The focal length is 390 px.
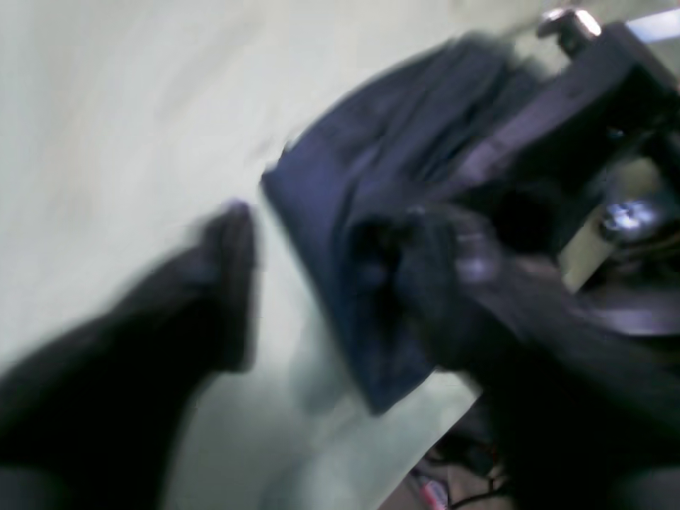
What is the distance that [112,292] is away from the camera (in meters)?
0.195

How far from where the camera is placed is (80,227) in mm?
198

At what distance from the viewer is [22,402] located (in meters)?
0.051

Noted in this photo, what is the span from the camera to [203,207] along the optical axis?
21.4 centimetres

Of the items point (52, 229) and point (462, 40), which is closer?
point (52, 229)

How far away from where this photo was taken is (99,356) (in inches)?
2.36

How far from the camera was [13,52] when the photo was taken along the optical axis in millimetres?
207

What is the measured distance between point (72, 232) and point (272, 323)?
11.2 cm

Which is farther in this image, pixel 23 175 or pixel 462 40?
pixel 462 40

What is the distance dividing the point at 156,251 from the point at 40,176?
0.227ft

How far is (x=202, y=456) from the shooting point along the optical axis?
7.51 inches

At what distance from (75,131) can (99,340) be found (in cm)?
19.5

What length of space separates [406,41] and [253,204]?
0.524 feet

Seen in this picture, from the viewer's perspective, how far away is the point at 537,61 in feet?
0.948

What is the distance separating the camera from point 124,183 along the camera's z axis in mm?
207

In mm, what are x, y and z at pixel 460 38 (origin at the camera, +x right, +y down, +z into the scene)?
(86, -155, 277)

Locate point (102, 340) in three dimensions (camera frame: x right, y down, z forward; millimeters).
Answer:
(-38, 14, 61)

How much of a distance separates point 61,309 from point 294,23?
0.708ft

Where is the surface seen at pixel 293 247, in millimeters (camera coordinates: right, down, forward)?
(-26, -4, 219)
